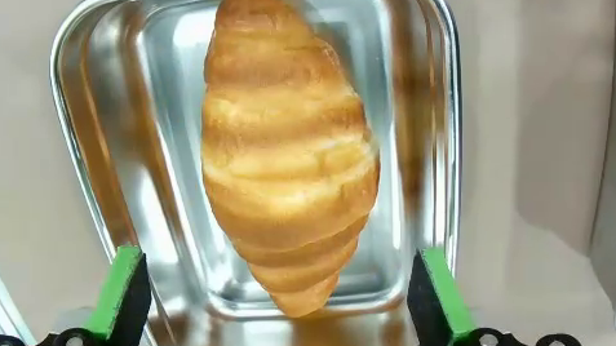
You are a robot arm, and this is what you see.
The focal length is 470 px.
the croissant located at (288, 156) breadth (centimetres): 6.3
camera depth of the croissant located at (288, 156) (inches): 6.1
